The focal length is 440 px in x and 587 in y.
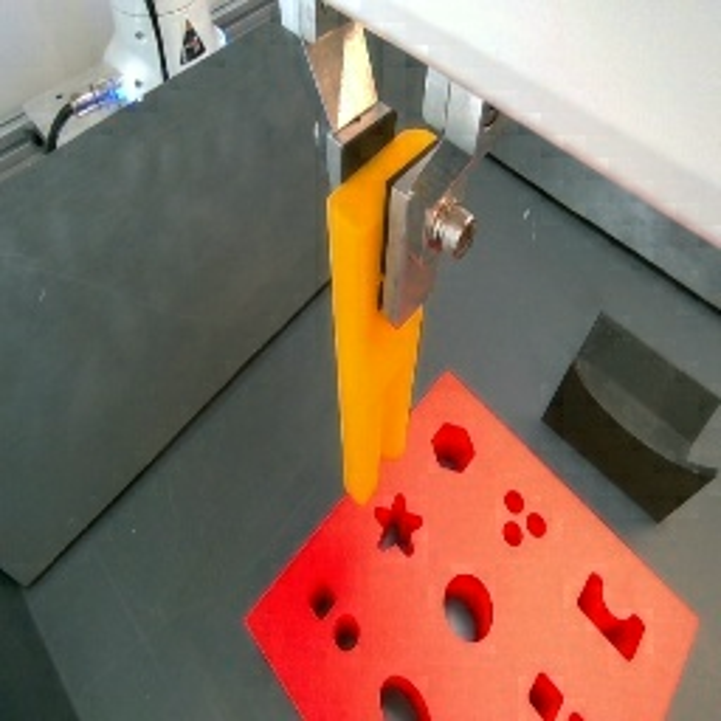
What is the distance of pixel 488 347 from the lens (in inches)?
18.61

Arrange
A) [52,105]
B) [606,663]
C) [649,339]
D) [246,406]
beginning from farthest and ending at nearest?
[52,105]
[649,339]
[246,406]
[606,663]

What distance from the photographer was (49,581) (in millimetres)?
365

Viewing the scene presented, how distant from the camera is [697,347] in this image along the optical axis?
475 millimetres

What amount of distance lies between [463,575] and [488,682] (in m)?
0.054

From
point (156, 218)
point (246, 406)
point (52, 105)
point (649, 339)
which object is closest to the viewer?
point (156, 218)

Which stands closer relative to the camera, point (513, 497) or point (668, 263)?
point (513, 497)

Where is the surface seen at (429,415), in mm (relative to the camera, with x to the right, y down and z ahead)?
(66, 33, 380)

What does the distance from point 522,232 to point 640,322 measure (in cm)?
15.4

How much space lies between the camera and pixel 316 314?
1.616 ft

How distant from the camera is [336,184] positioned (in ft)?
0.427

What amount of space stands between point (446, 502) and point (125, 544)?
0.274m

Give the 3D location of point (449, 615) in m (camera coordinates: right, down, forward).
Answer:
(0.077, 0.150, 0.348)

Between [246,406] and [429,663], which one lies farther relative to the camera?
[246,406]

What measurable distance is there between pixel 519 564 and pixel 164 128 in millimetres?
403

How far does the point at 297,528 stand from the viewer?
1.267 ft

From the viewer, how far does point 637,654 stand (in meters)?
0.298

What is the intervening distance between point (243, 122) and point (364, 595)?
13.61 inches

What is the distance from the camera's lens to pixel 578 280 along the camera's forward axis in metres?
0.517

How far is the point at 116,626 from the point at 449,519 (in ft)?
0.893

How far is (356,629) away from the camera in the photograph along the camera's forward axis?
316 millimetres

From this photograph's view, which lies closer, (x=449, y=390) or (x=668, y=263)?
(x=449, y=390)

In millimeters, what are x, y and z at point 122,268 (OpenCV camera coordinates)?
(-199, -62, 381)
